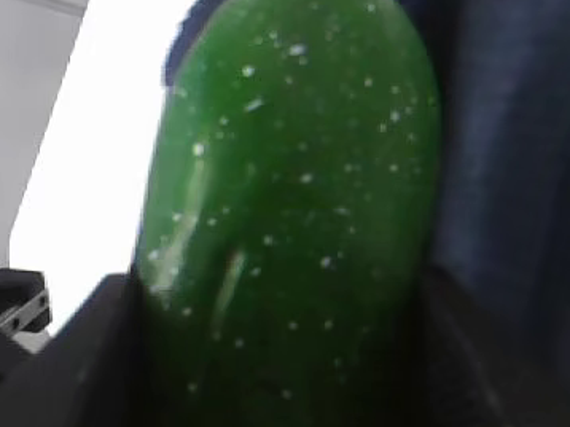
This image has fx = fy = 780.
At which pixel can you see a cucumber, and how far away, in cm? (x=292, y=201), 9.7 cm
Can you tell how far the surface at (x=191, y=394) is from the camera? 10.2 cm
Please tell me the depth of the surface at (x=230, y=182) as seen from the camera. 9.8 cm
